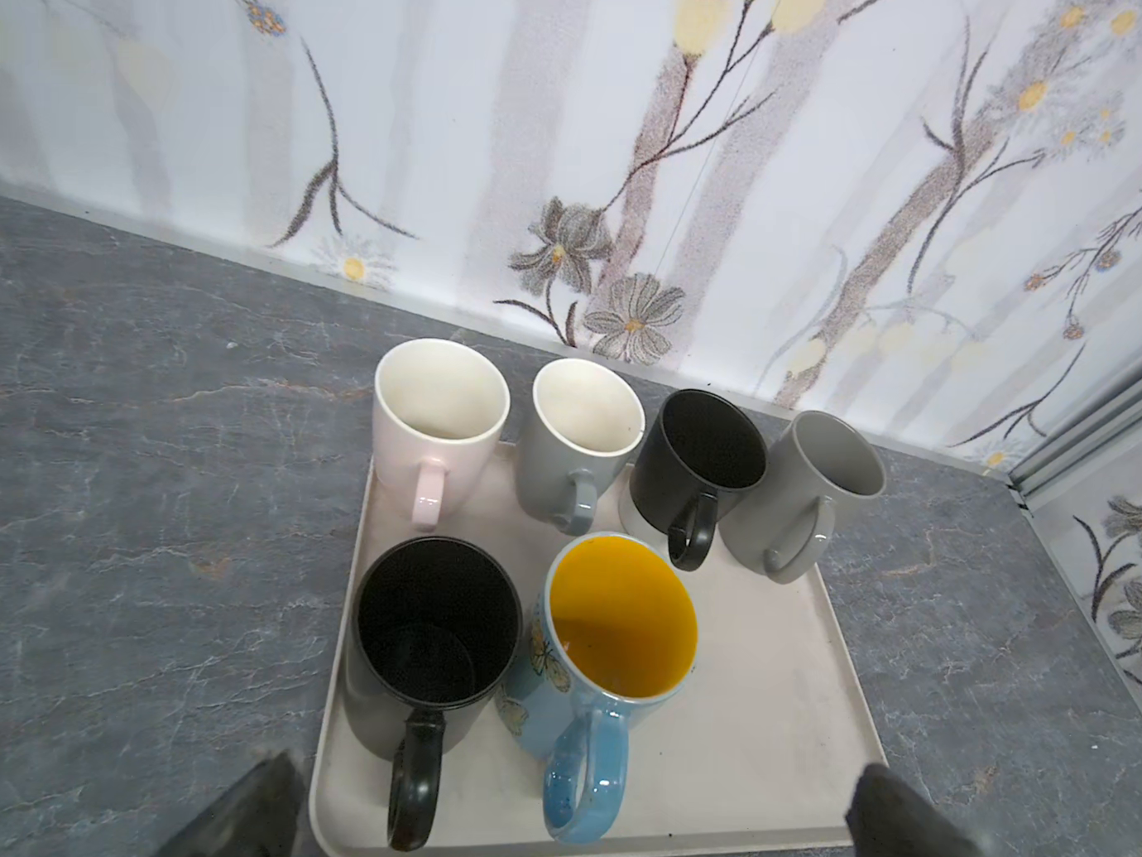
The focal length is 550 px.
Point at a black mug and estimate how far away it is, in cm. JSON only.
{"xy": [435, 627], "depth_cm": 33.7}
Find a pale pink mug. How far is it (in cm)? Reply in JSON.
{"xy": [441, 396], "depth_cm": 37.1}
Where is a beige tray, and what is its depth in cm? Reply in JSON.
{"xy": [750, 758], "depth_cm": 36.8}
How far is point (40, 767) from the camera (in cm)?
25.5
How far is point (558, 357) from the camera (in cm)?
54.8
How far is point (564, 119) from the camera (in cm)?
44.8
